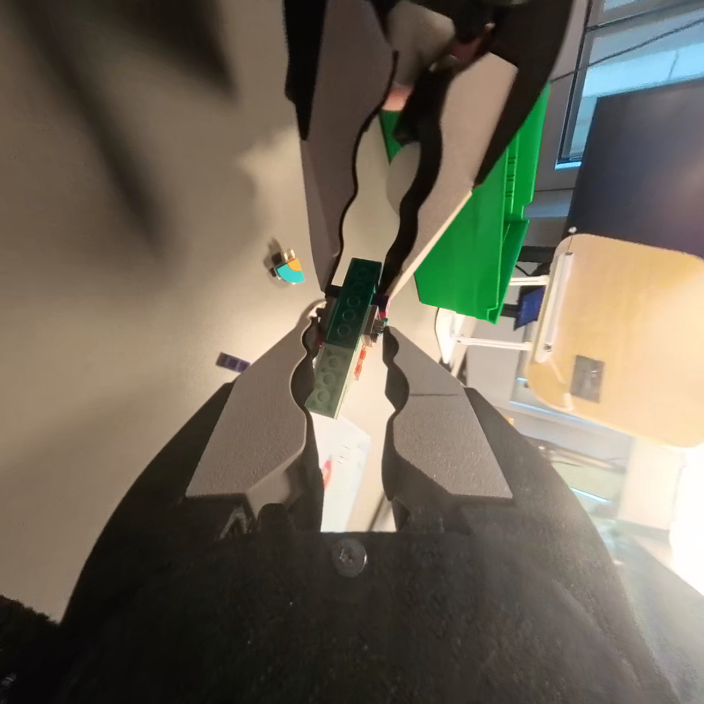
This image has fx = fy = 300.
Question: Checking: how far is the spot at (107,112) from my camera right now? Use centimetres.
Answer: The camera is 10.8 centimetres from the spot at (107,112).

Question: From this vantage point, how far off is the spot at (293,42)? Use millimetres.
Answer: Maybe 95 millimetres.

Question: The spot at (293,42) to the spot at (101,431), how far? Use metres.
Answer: It's about 0.163 metres.

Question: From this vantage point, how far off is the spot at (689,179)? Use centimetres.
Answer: The camera is 100.7 centimetres from the spot at (689,179).

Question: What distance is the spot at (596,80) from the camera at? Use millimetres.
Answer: It's roughly 1930 millimetres from the lens.

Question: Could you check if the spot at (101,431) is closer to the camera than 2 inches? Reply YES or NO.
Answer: NO

